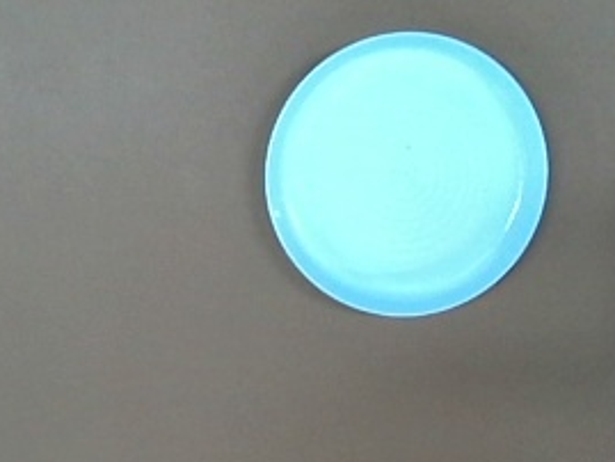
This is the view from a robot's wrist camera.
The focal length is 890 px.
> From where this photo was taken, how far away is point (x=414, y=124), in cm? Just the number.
60.4
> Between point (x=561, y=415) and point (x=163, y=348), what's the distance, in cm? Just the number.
29.0
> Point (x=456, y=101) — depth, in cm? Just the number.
60.1
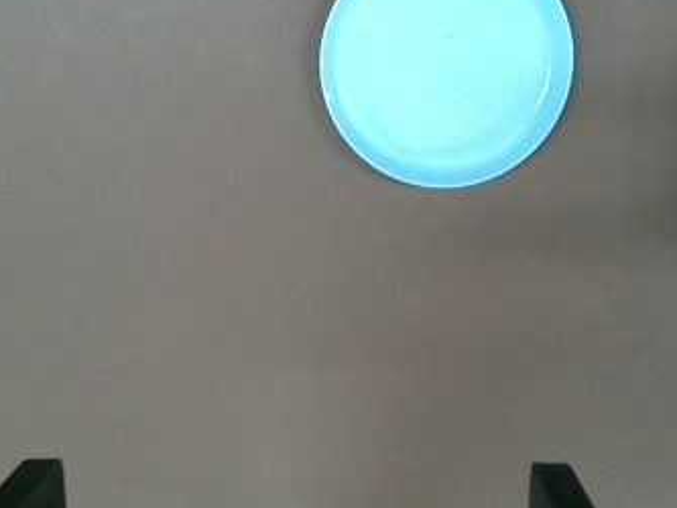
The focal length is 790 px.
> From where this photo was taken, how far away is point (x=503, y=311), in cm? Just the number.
64.5
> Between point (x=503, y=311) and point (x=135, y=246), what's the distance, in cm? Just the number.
30.5
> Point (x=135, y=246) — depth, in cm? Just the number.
64.5
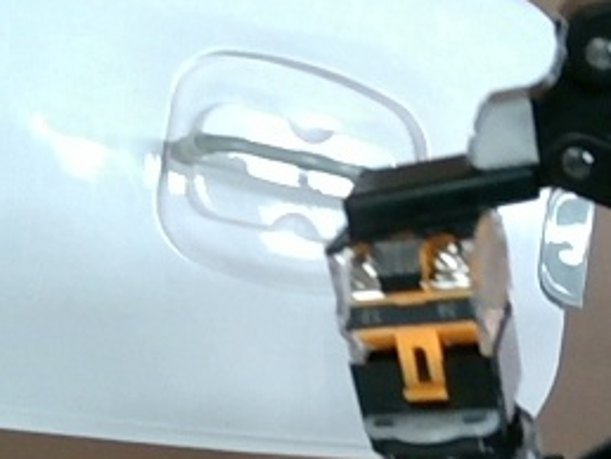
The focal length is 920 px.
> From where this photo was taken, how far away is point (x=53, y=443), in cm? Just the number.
50.0
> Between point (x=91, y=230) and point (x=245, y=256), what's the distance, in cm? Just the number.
6.4
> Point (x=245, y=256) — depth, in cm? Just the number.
39.0
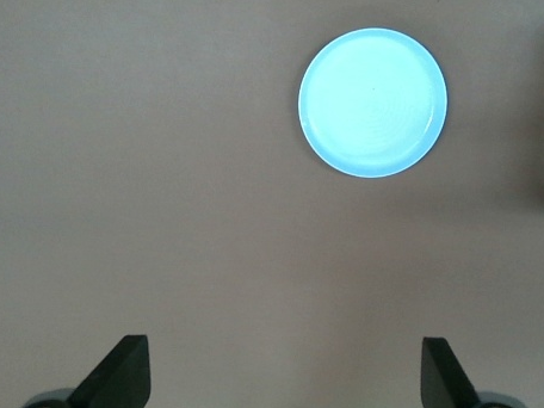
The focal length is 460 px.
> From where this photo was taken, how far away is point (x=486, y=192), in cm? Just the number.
59.5
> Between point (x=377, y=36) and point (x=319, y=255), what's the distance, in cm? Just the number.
30.2
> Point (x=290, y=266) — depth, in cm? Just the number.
66.1
